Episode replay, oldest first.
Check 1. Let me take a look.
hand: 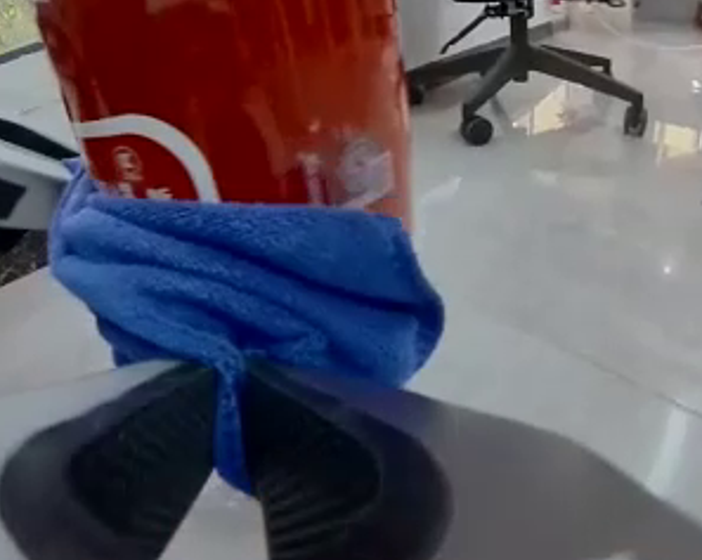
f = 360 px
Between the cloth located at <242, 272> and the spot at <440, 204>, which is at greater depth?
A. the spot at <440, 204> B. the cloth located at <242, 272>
A.
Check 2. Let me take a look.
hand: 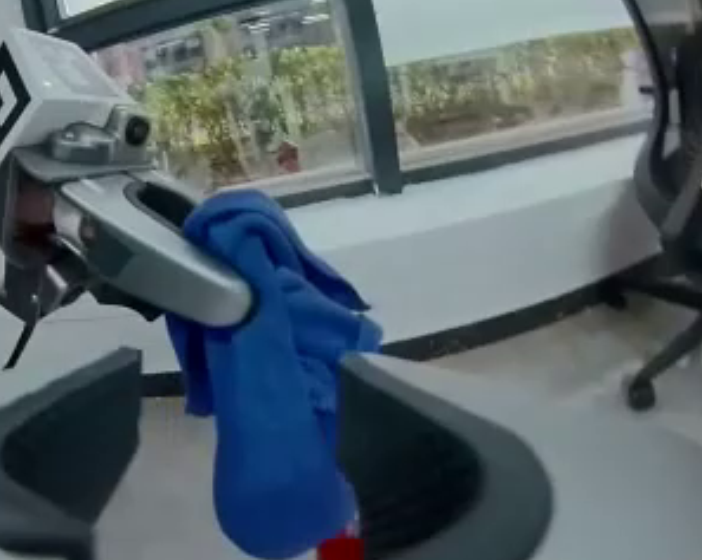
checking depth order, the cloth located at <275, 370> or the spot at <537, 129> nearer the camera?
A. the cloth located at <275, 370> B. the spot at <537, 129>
A.
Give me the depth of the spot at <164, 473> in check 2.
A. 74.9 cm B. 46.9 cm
A.
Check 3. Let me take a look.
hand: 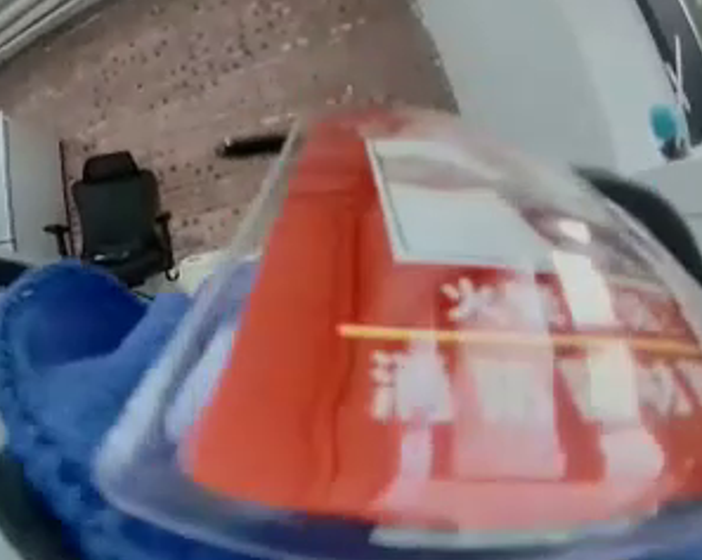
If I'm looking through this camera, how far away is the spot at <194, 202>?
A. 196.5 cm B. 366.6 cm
A.
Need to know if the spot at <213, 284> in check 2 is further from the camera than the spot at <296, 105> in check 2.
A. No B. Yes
A.
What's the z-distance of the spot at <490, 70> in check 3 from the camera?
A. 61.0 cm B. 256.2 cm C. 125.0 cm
C.
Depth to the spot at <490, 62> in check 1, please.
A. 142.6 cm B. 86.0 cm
B.
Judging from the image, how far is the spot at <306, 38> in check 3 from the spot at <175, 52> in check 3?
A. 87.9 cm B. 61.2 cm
A.
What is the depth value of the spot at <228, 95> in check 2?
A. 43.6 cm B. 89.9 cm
B.
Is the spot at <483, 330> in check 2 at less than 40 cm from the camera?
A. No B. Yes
A.
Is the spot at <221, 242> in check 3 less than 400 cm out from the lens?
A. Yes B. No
A.
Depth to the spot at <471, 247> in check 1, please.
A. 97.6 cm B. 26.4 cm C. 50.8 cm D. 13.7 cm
C.
